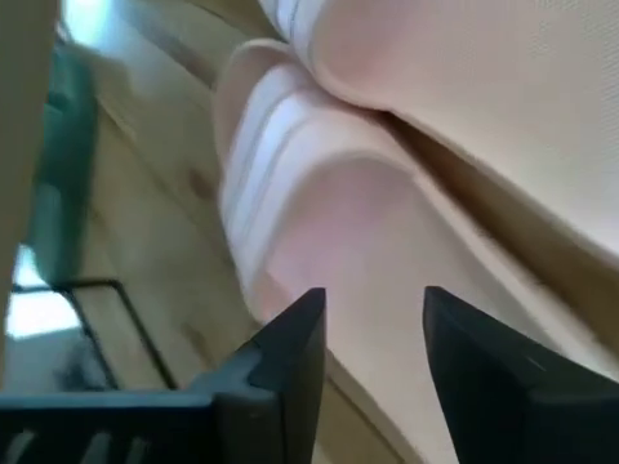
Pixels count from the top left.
Based on this photo, what's the distance between the spot at pixel 459,360 and the spot at pixel 199,291?
[1] 17.1 cm [2] 64.8 cm [3] 41.6 cm [4] 26.7 cm
4
what depth is the spot at pixel 459,360 at
[1] 2.7 cm [2] 4.6 cm [3] 8.0 cm
3
farther from camera: the spot at pixel 409,383 than the spot at pixel 534,291?
[1] No [2] Yes
2
What's the range from the camera to the spot at pixel 199,291?
[1] 14.7 cm [2] 21.8 cm [3] 32.1 cm [4] 47.5 cm
3
Please report the distance between the lens and the spot at pixel 148,349.
[1] 38.3 cm [2] 111.7 cm [3] 65.4 cm
1
Measure the spot at pixel 148,349 to the spot at pixel 409,383, straight line.
[1] 42.0 cm [2] 27.0 cm
2
Between the spot at pixel 440,409 and the spot at pixel 471,214, how far is it?
[1] 14.3 cm [2] 8.8 cm [3] 5.5 cm
2
